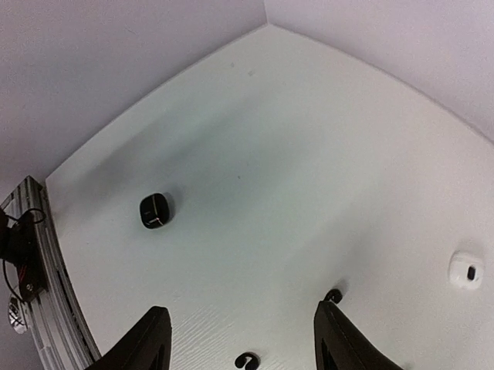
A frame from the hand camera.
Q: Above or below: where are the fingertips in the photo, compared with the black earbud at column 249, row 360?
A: Above.
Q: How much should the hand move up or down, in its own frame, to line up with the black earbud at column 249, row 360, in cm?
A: 21.1 cm down.
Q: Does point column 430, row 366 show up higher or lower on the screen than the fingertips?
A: Lower.
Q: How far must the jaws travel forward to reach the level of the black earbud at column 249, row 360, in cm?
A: Roughly 8.5 cm.
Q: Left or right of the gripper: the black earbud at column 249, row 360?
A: Right.
